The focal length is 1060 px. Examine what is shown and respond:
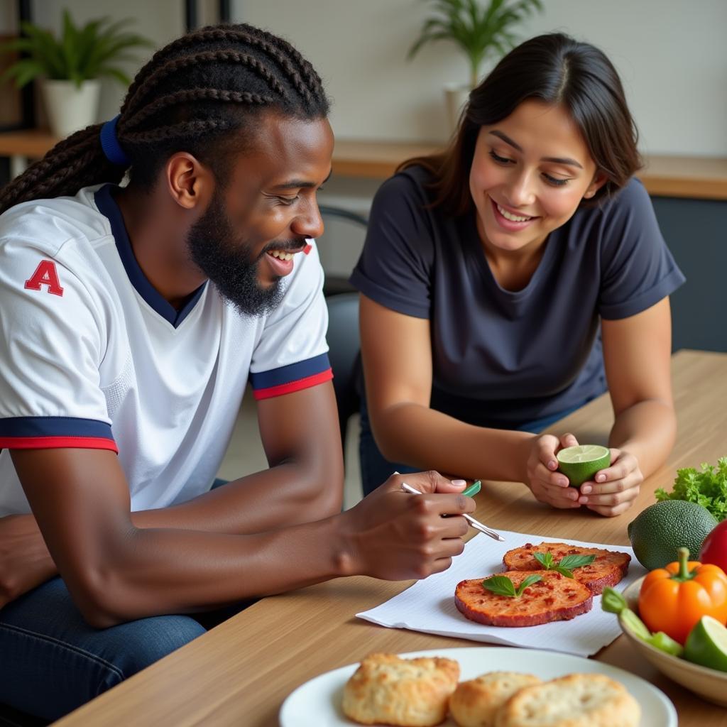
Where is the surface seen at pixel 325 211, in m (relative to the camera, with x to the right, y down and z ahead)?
(-0.10, -0.39, 2.68)

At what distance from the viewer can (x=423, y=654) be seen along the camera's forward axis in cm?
98

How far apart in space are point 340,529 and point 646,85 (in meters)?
3.20

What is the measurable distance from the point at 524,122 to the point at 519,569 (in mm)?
800

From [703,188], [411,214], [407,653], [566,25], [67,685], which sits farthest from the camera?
[566,25]

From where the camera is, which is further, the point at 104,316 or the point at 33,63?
the point at 33,63

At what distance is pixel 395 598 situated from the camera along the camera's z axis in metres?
1.15

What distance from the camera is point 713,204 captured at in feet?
11.1

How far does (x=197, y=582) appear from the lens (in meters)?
1.19

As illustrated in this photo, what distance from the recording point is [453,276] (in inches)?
75.1

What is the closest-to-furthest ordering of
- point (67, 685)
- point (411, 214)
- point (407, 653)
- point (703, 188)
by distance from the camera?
1. point (407, 653)
2. point (67, 685)
3. point (411, 214)
4. point (703, 188)

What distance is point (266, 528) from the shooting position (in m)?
1.43

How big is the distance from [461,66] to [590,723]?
380cm

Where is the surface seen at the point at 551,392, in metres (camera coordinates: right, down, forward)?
(0.36, 0.06, 2.04)

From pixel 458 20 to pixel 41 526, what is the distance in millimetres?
3361

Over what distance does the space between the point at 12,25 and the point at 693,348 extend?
3.53 m

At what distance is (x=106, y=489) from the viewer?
1194mm

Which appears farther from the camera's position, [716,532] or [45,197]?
[45,197]

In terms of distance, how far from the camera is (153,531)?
3.96 feet

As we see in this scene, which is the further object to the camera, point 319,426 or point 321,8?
point 321,8

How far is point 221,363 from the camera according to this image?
1521 mm

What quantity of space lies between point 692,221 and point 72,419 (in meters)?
2.67

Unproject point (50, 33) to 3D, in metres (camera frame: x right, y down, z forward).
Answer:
(-1.43, -1.51, 4.84)
